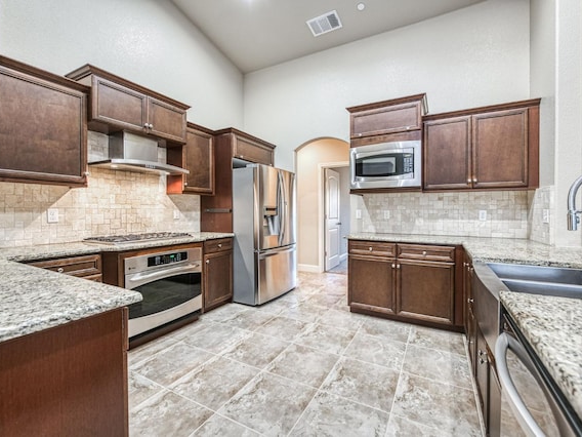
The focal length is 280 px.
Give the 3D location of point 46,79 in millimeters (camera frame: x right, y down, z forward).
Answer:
(-1856, -1059, 2251)

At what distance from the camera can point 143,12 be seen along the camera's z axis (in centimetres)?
327

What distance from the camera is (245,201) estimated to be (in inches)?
139

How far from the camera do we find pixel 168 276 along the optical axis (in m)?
2.77

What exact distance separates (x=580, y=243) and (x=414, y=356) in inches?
60.9

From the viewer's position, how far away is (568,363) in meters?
0.48

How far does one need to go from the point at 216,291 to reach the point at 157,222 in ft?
3.57

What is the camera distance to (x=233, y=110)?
4689 mm

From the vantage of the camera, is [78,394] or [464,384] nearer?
[78,394]

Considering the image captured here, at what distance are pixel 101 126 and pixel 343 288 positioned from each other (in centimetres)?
358

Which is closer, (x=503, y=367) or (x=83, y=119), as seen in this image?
(x=503, y=367)

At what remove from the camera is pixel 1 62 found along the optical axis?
203 centimetres

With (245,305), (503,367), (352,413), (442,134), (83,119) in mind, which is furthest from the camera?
(245,305)

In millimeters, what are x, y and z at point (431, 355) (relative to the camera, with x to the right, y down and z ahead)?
(1164, 1127, 2273)

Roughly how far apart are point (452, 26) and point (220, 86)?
10.6 feet

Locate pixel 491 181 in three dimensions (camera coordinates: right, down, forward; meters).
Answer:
(1.99, -0.37, 2.71)

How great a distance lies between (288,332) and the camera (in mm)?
2764

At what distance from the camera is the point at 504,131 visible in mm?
2647

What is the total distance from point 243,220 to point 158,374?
1.88 metres

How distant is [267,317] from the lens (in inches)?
125

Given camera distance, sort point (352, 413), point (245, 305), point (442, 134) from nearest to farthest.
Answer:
point (352, 413)
point (442, 134)
point (245, 305)

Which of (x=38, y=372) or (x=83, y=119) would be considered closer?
(x=38, y=372)

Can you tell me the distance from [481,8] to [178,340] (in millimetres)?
4773
